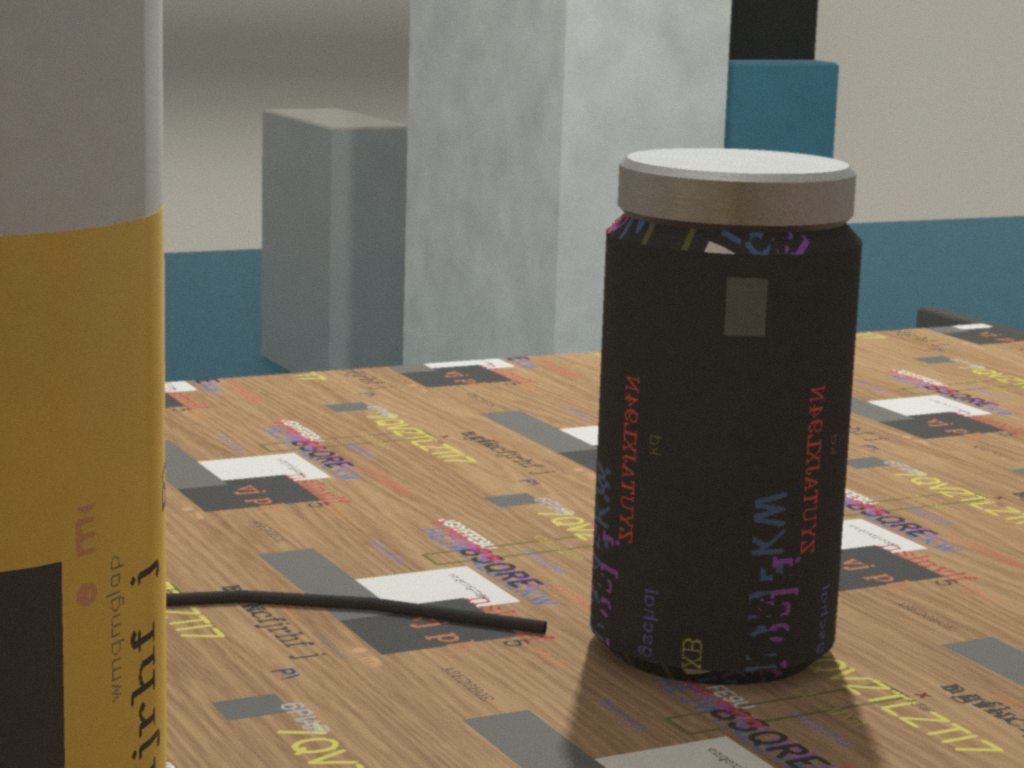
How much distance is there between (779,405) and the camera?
0.54 meters

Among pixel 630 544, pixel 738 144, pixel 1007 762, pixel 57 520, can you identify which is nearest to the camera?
pixel 57 520

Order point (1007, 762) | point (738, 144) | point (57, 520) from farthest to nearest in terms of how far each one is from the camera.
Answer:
1. point (738, 144)
2. point (1007, 762)
3. point (57, 520)

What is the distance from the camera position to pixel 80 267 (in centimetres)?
31.4

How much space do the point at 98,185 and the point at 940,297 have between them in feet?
16.00

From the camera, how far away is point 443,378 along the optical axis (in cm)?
92.0

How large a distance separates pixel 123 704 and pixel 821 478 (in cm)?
25.7

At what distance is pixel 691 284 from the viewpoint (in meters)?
0.53

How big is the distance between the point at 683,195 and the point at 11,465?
0.26 m

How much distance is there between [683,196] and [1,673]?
0.26m

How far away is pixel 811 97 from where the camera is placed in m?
2.77

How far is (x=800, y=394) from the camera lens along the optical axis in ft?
1.76

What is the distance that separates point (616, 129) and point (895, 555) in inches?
64.63

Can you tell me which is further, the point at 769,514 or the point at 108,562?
the point at 769,514

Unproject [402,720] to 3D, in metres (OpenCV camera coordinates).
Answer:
(-0.028, 0.085, 0.525)

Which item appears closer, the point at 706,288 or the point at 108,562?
the point at 108,562

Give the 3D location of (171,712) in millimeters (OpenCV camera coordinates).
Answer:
(-86, 83, 525)

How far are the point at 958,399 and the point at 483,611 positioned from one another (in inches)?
14.51

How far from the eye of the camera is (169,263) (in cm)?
519.8

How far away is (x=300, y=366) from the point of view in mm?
3935

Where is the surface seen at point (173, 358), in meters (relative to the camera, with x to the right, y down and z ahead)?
(-0.665, -0.050, 4.088)

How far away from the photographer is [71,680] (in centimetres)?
32.6
